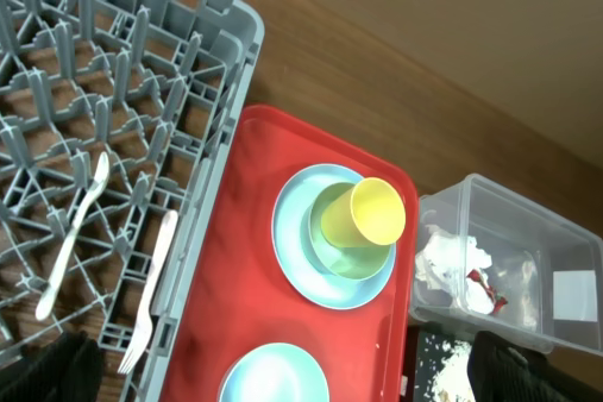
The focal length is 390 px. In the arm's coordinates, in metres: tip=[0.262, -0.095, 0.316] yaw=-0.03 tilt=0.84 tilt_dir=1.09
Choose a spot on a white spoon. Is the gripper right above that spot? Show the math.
White spoon: at (70, 238)
Spot straight below the gripper: (141, 329)
Offset right in the picture ≈ -0.070 m
Offset up in the picture ≈ 0.078 m
Picture right, in the arm's axes = (cos(yaw), sin(yaw)) = (cos(-0.03), sin(-0.03)) = (1.000, -0.030)
Picture up, in the arm's axes = (-sin(yaw), cos(yaw)) = (0.030, 1.000)
Move = offset right · picture right + offset up · picture up = -0.070 · (1.000, -0.030) + 0.078 · (0.030, 1.000) = (-0.068, 0.080) m
New position = tip + move = (0.262, -0.095) + (-0.068, 0.080) = (0.194, -0.015) m
Length of the move = √((-0.068)² + 0.080²) = 0.105 m
Lined up (within 0.02 m)? 0.105 ≥ 0.02, so no
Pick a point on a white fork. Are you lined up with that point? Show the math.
White fork: at (151, 291)
Spot straight below the gripper: (141, 329)
Offset right in the picture ≈ 0.005 m
Offset up in the picture ≈ 0.034 m
Picture right, in the arm's axes = (cos(yaw), sin(yaw)) = (cos(-0.03), sin(-0.03)) = (1.000, -0.030)
Picture up, in the arm's axes = (-sin(yaw), cos(yaw)) = (0.030, 1.000)
Move = offset right · picture right + offset up · picture up = 0.005 · (1.000, -0.030) + 0.034 · (0.030, 1.000) = (0.006, 0.034) m
New position = tip + move = (0.262, -0.095) + (0.006, 0.034) = (0.268, -0.061) m
Length of the move = √(0.006² + 0.034²) = 0.035 m
Lined up (within 0.02 m)? 0.035 ≥ 0.02, so no
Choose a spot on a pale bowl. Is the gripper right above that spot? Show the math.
Pale bowl: at (338, 257)
Spot straight below the gripper: (141, 329)
Offset right in the picture ≈ 0.226 m
Offset up in the picture ≈ 0.088 m
Picture right, in the arm's axes = (cos(yaw), sin(yaw)) = (cos(-0.03), sin(-0.03)) = (1.000, -0.030)
Picture up, in the arm's axes = (-sin(yaw), cos(yaw)) = (0.030, 1.000)
Move = offset right · picture right + offset up · picture up = 0.226 · (1.000, -0.030) + 0.088 · (0.030, 1.000) = (0.229, 0.081) m
New position = tip + move = (0.262, -0.095) + (0.229, 0.081) = (0.491, -0.014) m
Length of the move = √(0.229² + 0.081²) = 0.243 m
Lined up (within 0.02 m)? 0.243 ≥ 0.02, so no
